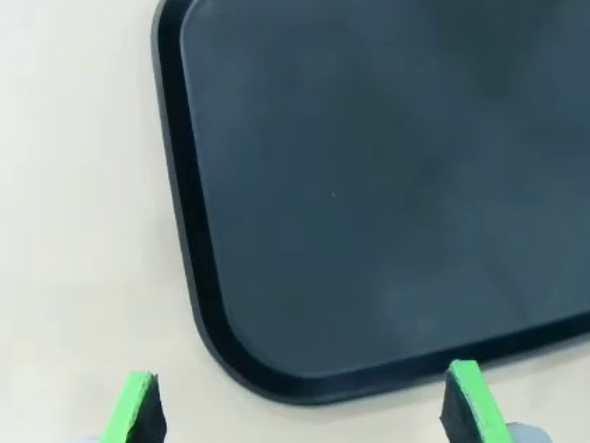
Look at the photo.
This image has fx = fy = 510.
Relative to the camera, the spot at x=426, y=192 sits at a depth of 26.4 cm.
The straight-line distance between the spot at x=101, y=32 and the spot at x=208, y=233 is 15.2 cm.
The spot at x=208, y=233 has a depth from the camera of 26.9 cm.
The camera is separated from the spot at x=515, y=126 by 26.5 cm.
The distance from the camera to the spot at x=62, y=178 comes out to 28.6 cm.
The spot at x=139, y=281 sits 27.5 cm from the camera.
